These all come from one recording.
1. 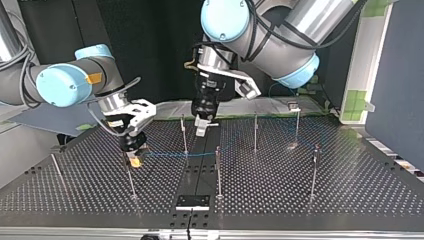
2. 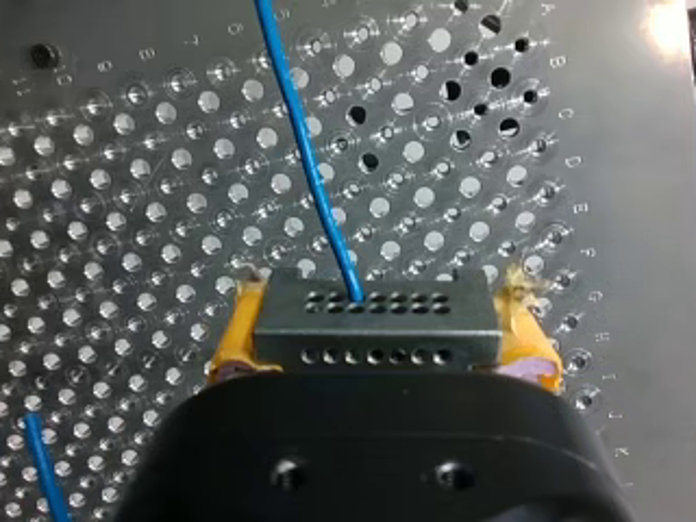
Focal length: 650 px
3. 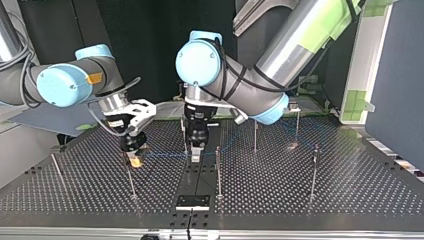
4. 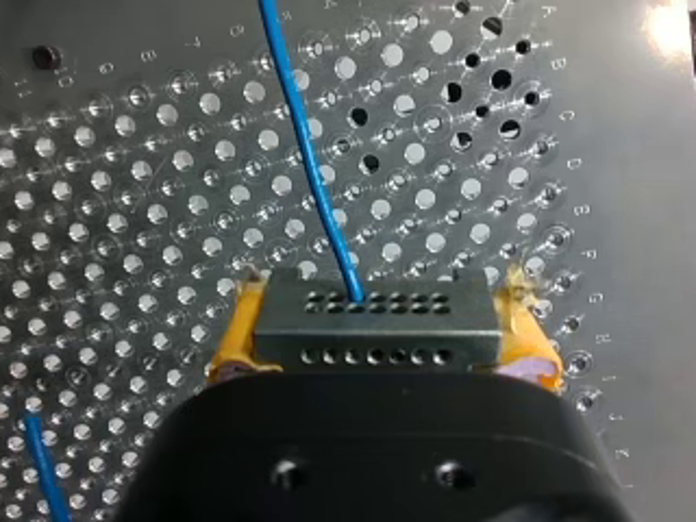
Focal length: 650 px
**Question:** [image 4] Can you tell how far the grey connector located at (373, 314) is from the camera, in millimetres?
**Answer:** Approximately 113 millimetres.

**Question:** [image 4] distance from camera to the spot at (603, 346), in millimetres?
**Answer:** The camera is 311 millimetres from the spot at (603, 346).

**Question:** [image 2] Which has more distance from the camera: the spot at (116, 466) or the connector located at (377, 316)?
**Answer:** The spot at (116, 466) lies farther out.

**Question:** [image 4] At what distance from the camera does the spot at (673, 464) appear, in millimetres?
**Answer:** About 323 millimetres from the camera.

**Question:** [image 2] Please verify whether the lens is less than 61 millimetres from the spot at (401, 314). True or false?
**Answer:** false

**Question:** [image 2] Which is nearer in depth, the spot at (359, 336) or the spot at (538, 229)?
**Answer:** I'd say the spot at (359, 336).

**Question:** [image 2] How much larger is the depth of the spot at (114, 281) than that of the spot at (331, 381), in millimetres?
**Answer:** Just about 228 millimetres.

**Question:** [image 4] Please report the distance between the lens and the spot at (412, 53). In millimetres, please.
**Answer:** 288 millimetres.

